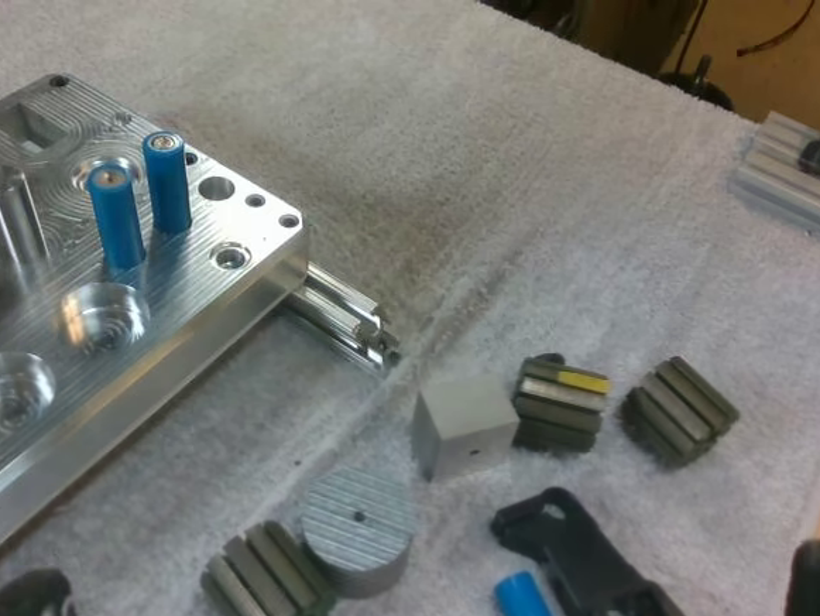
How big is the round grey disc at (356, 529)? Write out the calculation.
Real span ~ 5.1 cm
Opposite edges: (339, 593), (372, 473)
Apparent span = sqrt((372 - 339)**2 + (593 - 473)**2) = 124 px
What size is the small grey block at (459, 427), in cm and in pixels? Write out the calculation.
Real span ~ 5.1 cm
Opposite edges: (412, 435), (518, 419)
Apparent span = sqrt((518 - 412)**2 + (435 - 419)**2) = 107 px
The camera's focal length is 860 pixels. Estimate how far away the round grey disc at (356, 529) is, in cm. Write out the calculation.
Distance = focal length * real span / apparent span = 860 * 5.1 / 124 = 35.4 cm
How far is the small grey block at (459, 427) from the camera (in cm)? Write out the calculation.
Distance = focal length * real span / apparent span = 860 * 5.1 / 107 = 41.0 cm
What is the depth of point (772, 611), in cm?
37.7
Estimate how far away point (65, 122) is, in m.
0.440
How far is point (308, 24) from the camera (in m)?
0.621
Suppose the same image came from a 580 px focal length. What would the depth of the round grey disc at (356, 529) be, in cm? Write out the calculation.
Distance = focal length * real span / apparent span = 580 * 5.1 / 124 = 23.9 cm
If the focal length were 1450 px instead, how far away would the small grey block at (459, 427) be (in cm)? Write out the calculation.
Distance = focal length * real span / apparent span = 1450 * 5.1 / 107 = 69.1 cm
